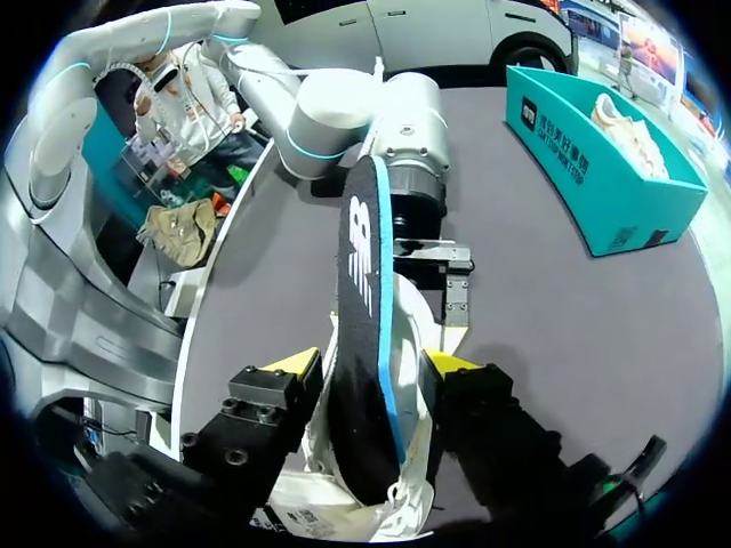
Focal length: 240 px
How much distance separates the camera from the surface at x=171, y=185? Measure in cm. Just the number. 165.0
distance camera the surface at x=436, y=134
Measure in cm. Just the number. 23.9
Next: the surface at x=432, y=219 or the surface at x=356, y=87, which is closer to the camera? surface at x=432, y=219
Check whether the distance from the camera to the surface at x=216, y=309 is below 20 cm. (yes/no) no
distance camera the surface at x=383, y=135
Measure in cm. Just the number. 24.6
